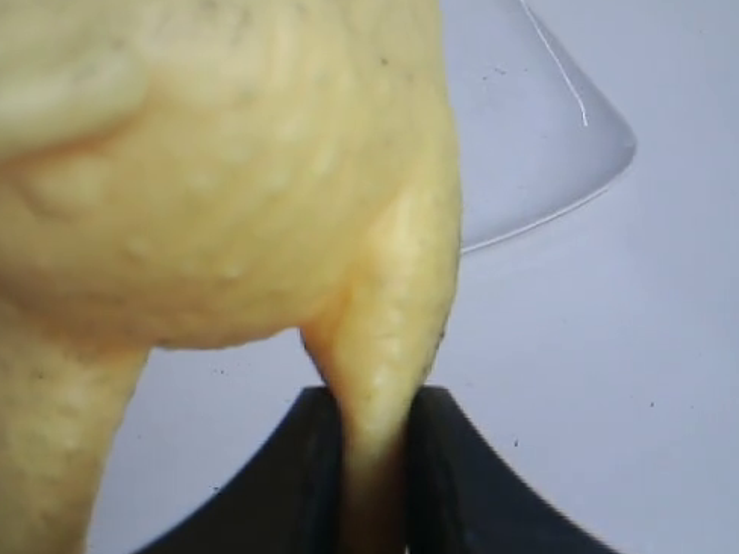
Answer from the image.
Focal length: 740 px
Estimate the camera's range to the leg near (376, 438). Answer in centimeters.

10.9cm

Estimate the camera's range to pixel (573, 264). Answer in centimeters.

41.9cm

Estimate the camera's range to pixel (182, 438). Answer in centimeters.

35.9cm

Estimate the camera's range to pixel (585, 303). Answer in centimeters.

40.8cm

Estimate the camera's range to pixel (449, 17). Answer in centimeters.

50.2cm

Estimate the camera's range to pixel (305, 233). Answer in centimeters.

9.3cm

